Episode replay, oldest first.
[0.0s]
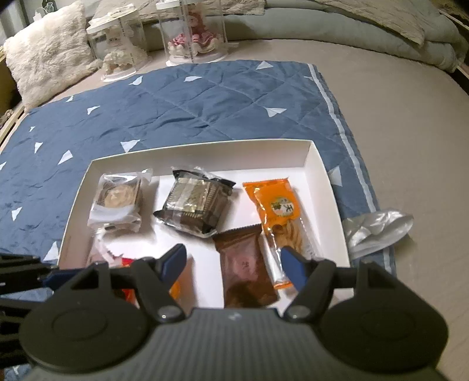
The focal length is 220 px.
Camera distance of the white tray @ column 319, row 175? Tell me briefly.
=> Somewhere near 24.3 centimetres.
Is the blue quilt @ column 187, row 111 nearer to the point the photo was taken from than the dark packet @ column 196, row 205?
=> Nope
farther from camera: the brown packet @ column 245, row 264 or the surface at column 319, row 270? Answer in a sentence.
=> The brown packet @ column 245, row 264 is further.
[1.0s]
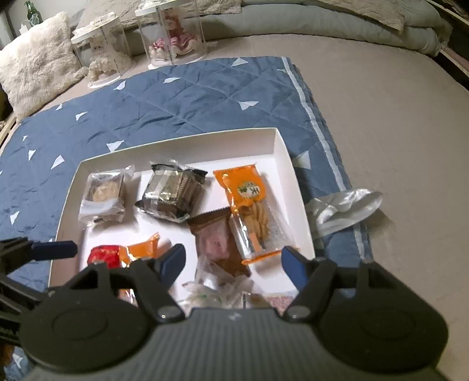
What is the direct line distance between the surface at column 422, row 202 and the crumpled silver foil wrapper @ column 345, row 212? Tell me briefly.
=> Close to 18.4 centimetres.
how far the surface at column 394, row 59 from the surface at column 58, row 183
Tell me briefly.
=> 112.6 centimetres
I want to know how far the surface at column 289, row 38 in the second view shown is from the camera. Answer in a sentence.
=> The camera is 60.9 centimetres from the surface at column 289, row 38 in the second view shown.
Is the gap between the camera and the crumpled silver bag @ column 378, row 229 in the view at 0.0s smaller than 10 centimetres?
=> Nope
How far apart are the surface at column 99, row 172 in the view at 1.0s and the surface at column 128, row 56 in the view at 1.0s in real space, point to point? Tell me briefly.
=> Straight line: 56.9 centimetres.
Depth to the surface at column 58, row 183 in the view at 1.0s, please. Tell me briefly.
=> 33.7 centimetres.
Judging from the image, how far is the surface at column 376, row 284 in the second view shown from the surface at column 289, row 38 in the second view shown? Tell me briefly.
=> Around 82.9 centimetres.
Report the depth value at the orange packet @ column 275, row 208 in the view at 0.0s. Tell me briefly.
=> 23.2 centimetres or so.
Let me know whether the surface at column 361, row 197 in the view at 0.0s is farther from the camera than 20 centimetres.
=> Yep
